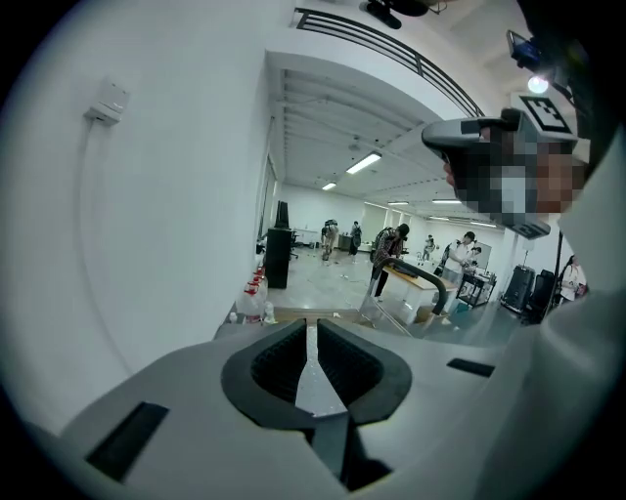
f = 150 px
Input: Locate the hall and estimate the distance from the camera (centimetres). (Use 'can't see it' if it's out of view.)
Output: [392, 250], 237 cm
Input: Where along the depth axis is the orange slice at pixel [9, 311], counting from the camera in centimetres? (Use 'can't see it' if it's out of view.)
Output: can't see it
